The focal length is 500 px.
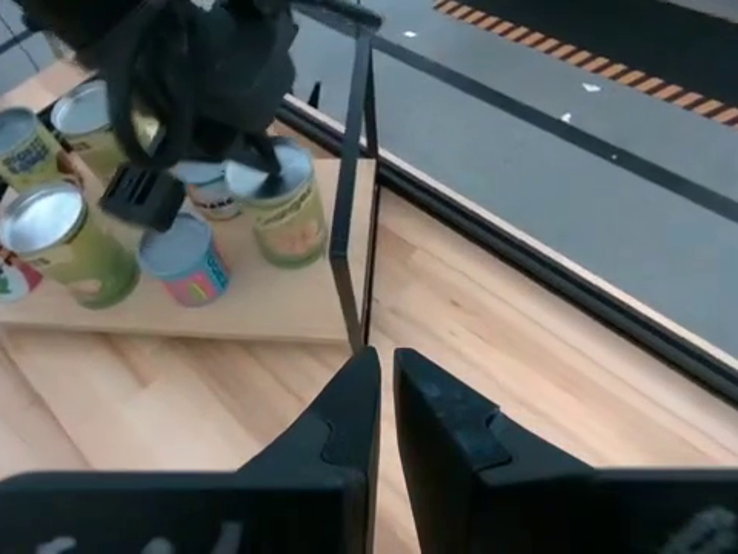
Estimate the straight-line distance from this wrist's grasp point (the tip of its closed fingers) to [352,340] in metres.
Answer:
0.303

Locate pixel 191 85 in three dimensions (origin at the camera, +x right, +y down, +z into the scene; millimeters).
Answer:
(-95, -102, 261)

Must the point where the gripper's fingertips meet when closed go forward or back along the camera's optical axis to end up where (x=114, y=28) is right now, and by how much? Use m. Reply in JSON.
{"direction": "forward", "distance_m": 0.131}

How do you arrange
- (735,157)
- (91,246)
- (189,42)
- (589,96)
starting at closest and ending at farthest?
(189,42) → (91,246) → (735,157) → (589,96)

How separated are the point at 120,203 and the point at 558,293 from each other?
1.224 ft

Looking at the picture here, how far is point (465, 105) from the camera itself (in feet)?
5.966

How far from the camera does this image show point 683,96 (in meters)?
1.745

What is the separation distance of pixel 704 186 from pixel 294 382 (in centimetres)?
159.1

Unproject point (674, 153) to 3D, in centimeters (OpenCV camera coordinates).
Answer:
(96.2, -39.1, 162.9)

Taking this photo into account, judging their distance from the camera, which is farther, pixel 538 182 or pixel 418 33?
pixel 418 33

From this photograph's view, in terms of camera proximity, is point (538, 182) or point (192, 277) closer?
point (192, 277)

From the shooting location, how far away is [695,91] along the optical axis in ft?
5.750

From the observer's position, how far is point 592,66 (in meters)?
1.855

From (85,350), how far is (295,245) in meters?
0.242

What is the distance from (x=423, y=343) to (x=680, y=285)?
4.068 feet

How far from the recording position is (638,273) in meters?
1.432

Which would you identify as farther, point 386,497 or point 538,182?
point 538,182

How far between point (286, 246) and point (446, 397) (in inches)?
14.05

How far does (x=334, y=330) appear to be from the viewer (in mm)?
419

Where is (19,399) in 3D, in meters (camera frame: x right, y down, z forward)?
(-0.332, 0.116, 0.454)

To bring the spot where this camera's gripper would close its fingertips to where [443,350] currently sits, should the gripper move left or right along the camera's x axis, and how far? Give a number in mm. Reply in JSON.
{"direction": "right", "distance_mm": 61}

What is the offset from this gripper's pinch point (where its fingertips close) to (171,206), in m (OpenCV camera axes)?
(-0.122, -0.061, 0.180)

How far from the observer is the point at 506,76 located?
73.83 inches

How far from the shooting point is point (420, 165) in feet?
5.555

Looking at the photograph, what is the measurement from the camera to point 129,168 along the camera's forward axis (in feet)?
0.980

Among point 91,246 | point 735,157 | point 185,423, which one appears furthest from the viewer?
point 735,157

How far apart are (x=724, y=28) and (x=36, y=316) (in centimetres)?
236.2
